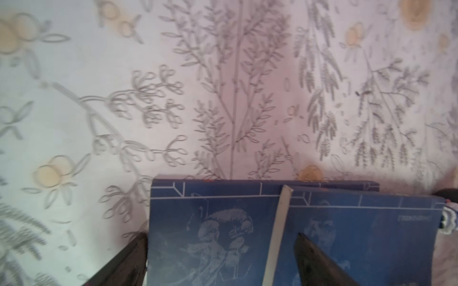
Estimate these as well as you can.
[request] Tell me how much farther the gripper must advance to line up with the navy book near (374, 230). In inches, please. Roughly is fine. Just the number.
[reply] 1
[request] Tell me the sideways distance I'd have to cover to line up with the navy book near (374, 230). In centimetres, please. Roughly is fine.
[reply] right by 13
